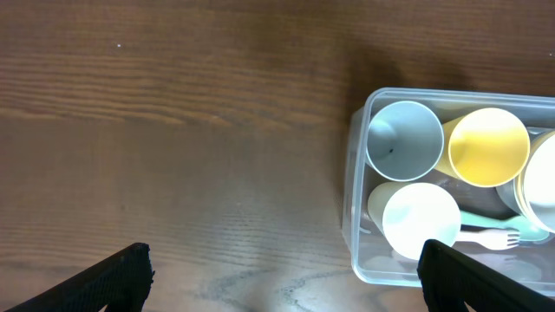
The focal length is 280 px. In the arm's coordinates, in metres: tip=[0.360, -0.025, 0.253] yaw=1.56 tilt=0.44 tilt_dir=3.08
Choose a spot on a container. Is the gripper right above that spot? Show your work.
Container: at (525, 263)
Going straight down, the gripper lands at: (273, 179)
Offset right in the image: about 0.333 m
Offset up in the image: about -0.108 m
Image right, in the arm's axes = (cos(yaw), sin(yaw)) = (cos(1.56), sin(1.56)) = (0.011, 1.000)
Image up, in the arm's axes = (-sin(yaw), cos(yaw)) = (-1.000, 0.011)
Move = offset right * image right + offset up * image up = 0.333 * (0.011, 1.000) + (-0.108) * (-1.000, 0.011) = (0.112, 0.332) m
New position = tip + move = (0.360, -0.025) + (0.112, 0.332) = (0.472, 0.307) m
Distance to move = sqrt(0.112^2 + 0.332^2) = 0.350 m
Lined up (within 0.02 m)? 0.350 >= 0.02, so no
